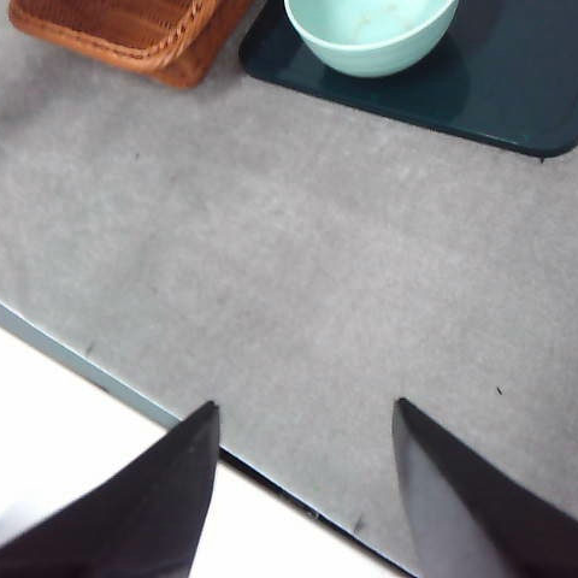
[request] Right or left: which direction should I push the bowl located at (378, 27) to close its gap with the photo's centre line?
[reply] left
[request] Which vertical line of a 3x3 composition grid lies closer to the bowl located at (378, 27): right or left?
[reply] right
